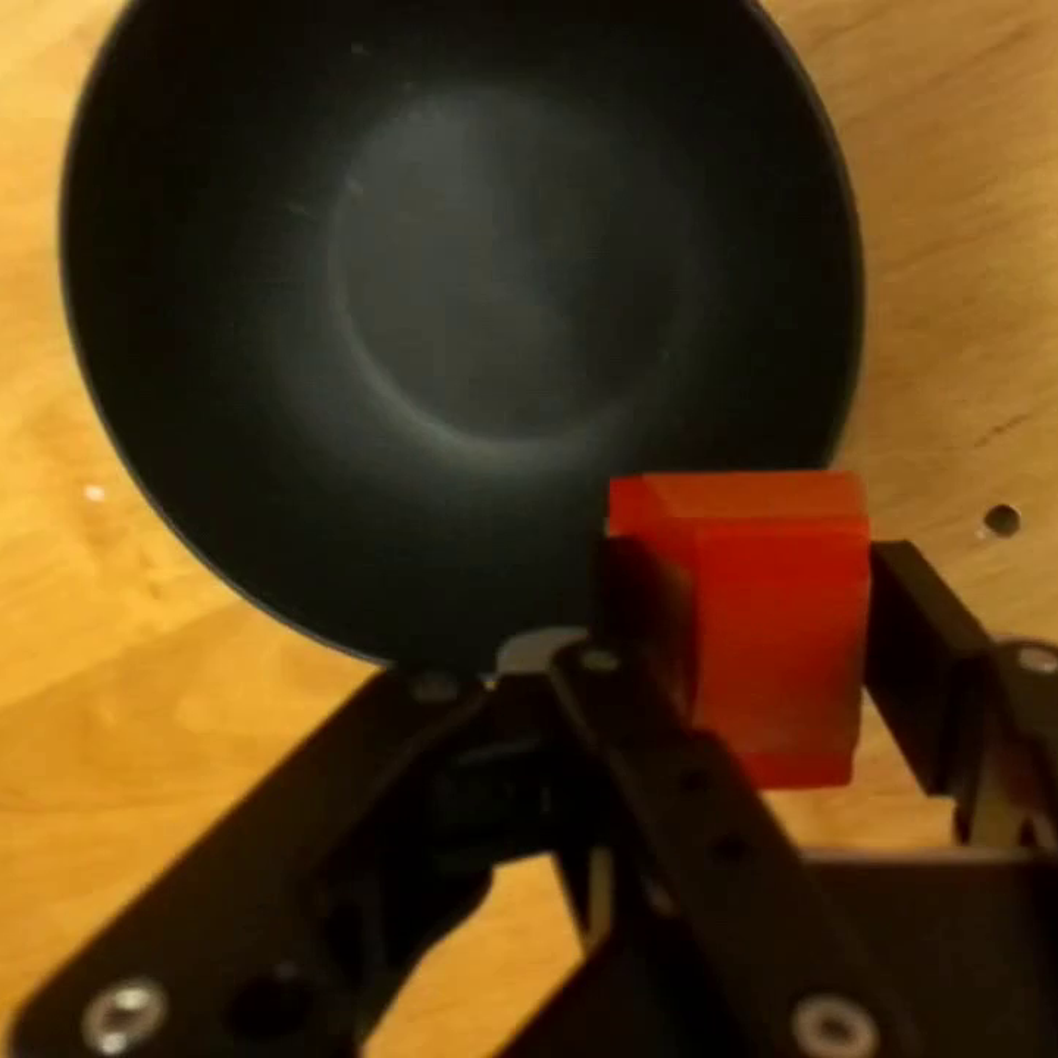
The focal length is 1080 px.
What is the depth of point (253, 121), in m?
0.257
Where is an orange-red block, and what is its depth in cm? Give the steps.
Location: (782, 645)
Edges: (616, 630), (867, 630)
Size in the image = 867 - 616 = 251 px
True size: about 3.3 cm
Depth = focal length * true size / size in the image = 1080 * 3.3 / 251 = 14.2 cm
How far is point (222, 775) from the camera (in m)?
0.370
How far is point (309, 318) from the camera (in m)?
0.287
